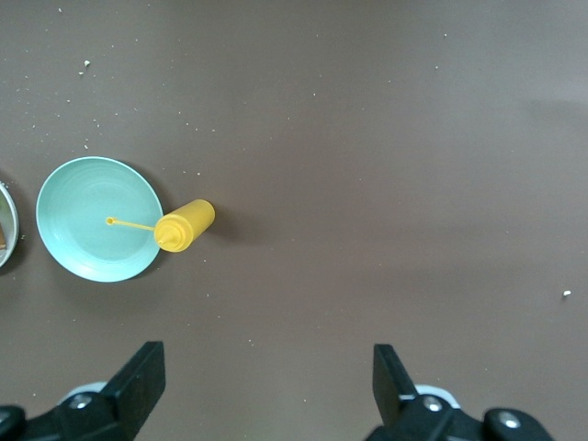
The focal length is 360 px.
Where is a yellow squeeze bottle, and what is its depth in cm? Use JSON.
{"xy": [186, 222], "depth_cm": 43.9}
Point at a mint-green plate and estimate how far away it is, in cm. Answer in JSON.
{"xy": [90, 188], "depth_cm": 55.5}
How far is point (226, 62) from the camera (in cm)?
52.3
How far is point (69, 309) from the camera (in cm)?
60.3
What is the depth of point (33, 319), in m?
0.61
